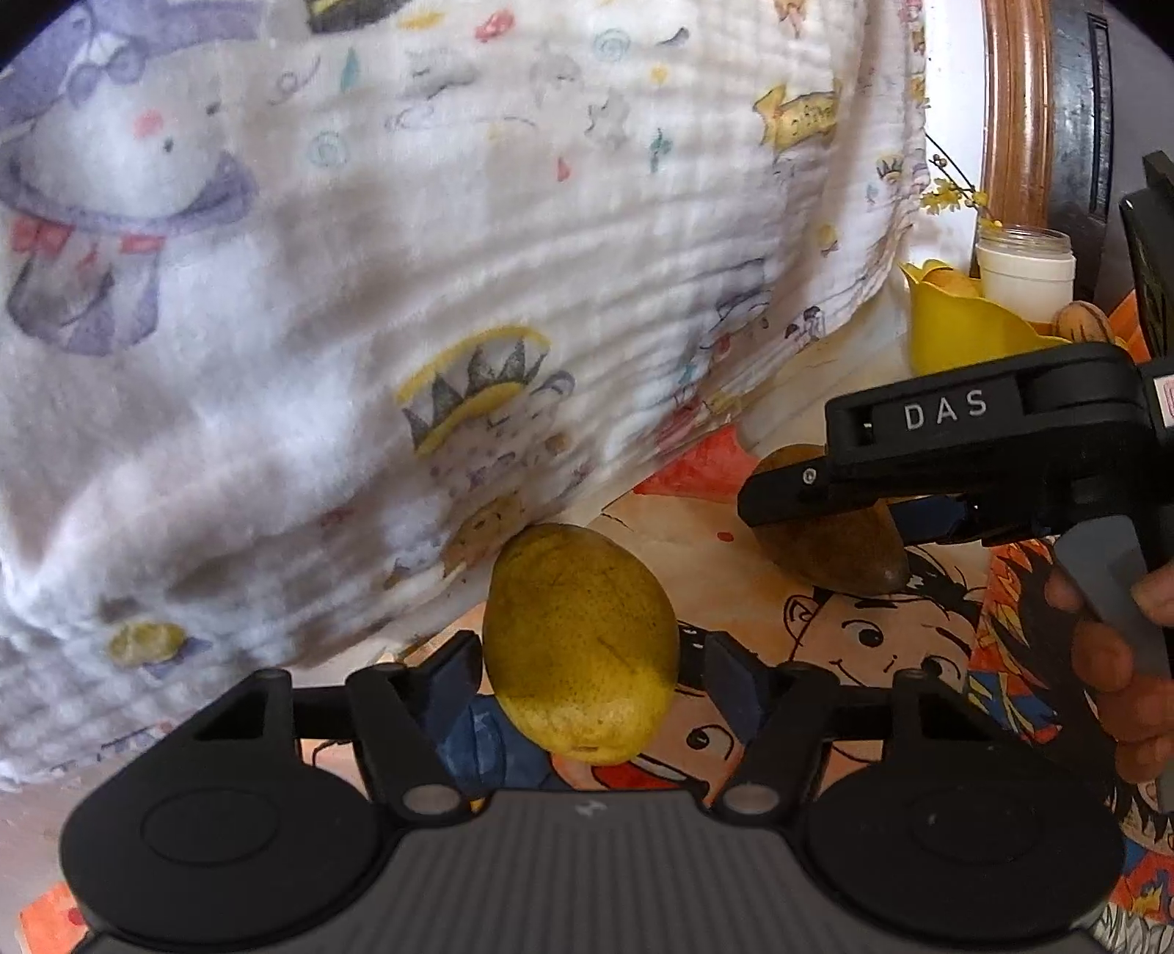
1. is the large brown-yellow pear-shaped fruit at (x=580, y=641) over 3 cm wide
yes
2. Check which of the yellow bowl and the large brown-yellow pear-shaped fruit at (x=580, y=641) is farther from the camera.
Looks like the yellow bowl.
